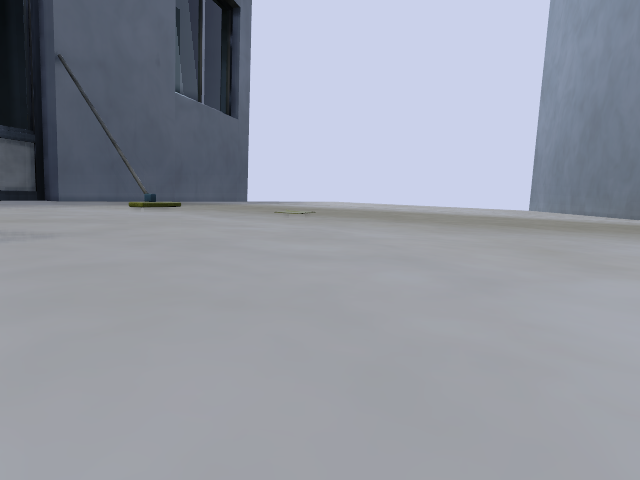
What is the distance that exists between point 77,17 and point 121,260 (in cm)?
282.6

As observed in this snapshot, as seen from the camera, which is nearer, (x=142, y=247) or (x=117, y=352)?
(x=117, y=352)

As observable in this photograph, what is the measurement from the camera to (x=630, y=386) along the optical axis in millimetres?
230

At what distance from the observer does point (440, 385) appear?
0.724ft

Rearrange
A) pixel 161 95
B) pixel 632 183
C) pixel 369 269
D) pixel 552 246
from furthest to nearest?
pixel 632 183 → pixel 161 95 → pixel 552 246 → pixel 369 269

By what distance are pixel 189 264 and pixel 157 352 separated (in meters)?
0.317

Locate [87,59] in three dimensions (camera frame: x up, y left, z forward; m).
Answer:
(1.232, 1.587, 2.665)

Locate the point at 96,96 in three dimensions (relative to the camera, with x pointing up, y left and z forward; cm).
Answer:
(101.3, 157.9, 275.7)

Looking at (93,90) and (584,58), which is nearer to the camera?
(93,90)

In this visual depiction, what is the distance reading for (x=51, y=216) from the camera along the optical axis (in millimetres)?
1298

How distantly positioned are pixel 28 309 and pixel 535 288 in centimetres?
54.1

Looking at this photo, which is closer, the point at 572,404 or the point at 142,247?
the point at 572,404

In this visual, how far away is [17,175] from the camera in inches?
94.12

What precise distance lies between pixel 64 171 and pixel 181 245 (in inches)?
92.29

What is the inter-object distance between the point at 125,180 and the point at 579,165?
6542 millimetres

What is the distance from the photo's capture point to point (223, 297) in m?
0.386

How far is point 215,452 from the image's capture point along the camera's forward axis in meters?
0.155

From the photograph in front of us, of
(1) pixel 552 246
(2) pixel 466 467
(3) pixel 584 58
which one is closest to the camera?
(2) pixel 466 467

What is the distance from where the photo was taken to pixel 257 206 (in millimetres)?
3343

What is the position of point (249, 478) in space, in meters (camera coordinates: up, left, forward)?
(-0.087, 0.026, 0.142)

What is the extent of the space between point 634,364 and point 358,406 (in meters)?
0.205

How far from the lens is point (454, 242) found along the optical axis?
1.024 metres

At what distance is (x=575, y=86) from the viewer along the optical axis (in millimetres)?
6680
